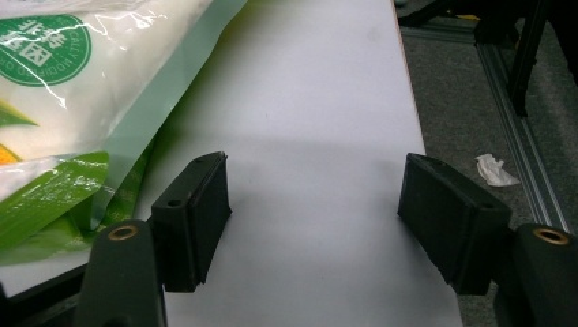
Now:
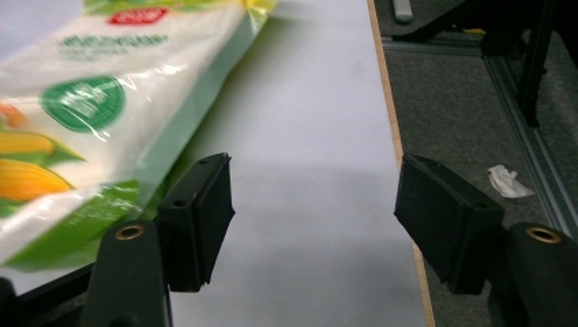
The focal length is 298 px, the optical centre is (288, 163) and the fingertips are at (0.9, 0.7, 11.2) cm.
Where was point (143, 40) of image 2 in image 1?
out of view
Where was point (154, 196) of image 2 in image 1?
[131, 174]
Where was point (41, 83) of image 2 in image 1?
out of view
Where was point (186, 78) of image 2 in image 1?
[173, 26]
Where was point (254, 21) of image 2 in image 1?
out of view
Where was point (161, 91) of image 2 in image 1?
[141, 40]
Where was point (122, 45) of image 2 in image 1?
out of view
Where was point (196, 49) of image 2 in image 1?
out of view
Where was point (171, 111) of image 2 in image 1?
[153, 66]
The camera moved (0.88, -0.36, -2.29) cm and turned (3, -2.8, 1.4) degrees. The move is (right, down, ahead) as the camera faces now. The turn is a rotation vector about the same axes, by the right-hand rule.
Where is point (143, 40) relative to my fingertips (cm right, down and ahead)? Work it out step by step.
Same point in image 1: out of view, so can't triangulate
Depth by eye ≈ 14.9 cm
Right of the camera = (x − centre x) × depth / focal length = (143 − 288) × 14.9 / 298 = -7.2 cm
Down from the camera = (y − centre y) × depth / focal length = (40 − 163) × 14.9 / 298 = -6.2 cm
From the fingertips = (right, down, depth) − fingertips = (-7.2, -6.2, 14.9) − (0.9, 0.7, 11.2) = (-8.1, -6.9, 3.7) cm
Would closing now pinch that exact spot? no
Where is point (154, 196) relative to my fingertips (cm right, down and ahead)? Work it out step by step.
Same point in image 1: (131, 174)
Lens distortion: small
Corrected for the turn = (131, 174) rotated by (-3, 2.8, -1.4) degrees = (149, 193)
Disparity in x = 149 − 154 = -5 px, too small to triangulate
Depth by eye ≈ 11.8 cm
Right of the camera = (x − centre x) × depth / focal length = (154 − 288) × 11.8 / 298 = -5.3 cm
Down from the camera = (y − centre y) × depth / focal length = (196 − 163) × 11.8 / 298 = 1.3 cm
From the fingertips = (right, down, depth) − fingertips = (-5.3, 1.3, 11.8) − (0.9, 0.7, 11.2) = (-6.2, 0.6, 0.6) cm
Would closing now pinch that exact spot? no
